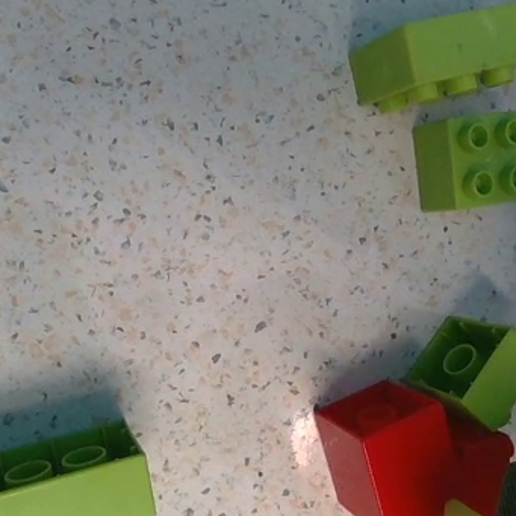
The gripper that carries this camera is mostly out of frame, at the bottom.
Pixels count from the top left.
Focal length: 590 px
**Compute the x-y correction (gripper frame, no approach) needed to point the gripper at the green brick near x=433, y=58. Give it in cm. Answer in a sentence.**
Move 6.5 cm to the right and 5.2 cm up.

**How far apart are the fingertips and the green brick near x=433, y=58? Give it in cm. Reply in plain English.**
Distance from the fingertips to the green brick near x=433, y=58: 15.0 cm.

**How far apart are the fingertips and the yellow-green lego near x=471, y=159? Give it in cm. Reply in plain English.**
Distance from the fingertips to the yellow-green lego near x=471, y=159: 15.9 cm.

